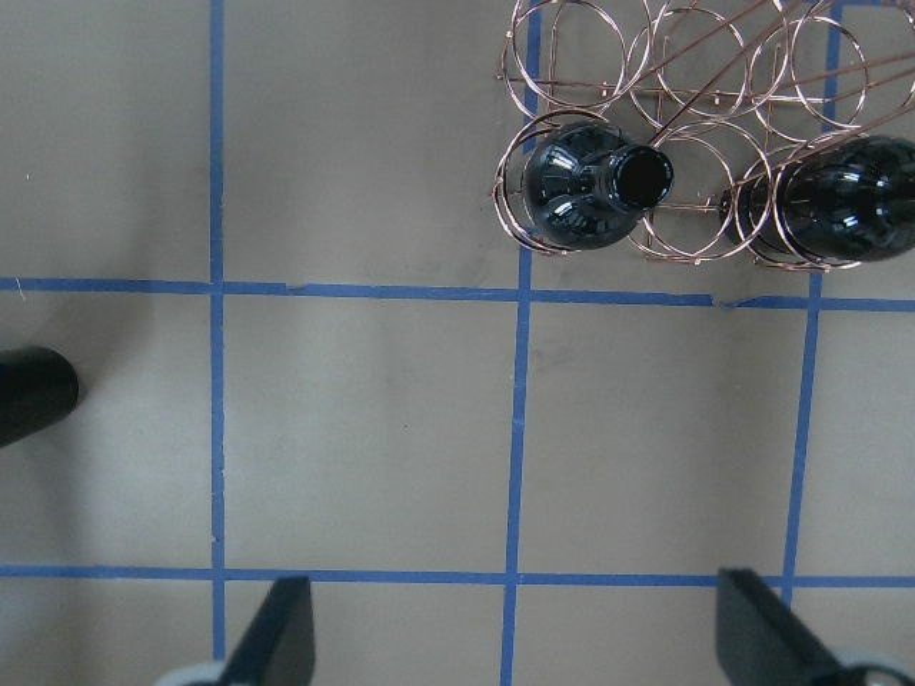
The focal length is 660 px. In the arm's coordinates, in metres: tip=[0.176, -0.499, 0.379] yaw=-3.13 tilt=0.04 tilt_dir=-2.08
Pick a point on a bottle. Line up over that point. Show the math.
Bottle: pixel (576, 165)
Where the gripper would land: (467, 388)
Gap right in the image ≈ 0.055 m
Gap up in the image ≈ 0.140 m
Image right, in the arm's axes = (cos(yaw), sin(yaw)) = (cos(-3.13), sin(-3.13)) = (-1.000, -0.012)
Image up, in the arm's axes = (-sin(yaw), cos(yaw)) = (0.012, -1.000)
Move = gap right × image right + gap up × image up = 0.055 × (-1.000, -0.012) + 0.140 × (0.012, -1.000) = (-0.053, -0.141) m
Target = tip + move = (0.176, -0.499) + (-0.053, -0.141) = (0.123, -0.640) m
Length of the move = √((-0.053)² + (-0.141)²) = 0.151 m
Already lined up (within 0.02 m)? 0.151 ≥ 0.02, so no
